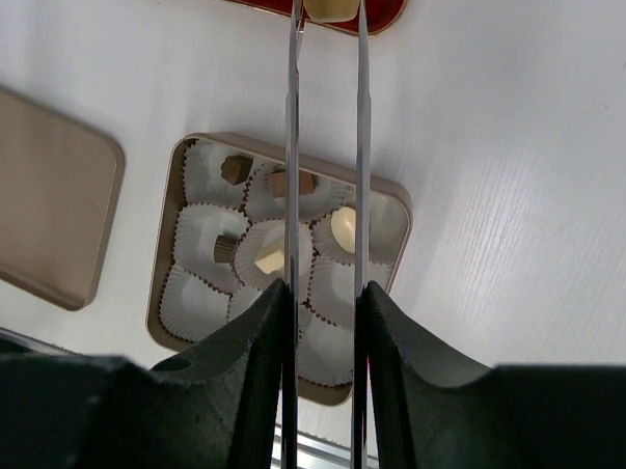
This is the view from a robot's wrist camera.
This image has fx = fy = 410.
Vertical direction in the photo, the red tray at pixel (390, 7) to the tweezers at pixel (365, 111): down.
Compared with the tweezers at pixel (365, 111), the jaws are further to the left in the image.
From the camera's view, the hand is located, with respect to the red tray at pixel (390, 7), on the left.
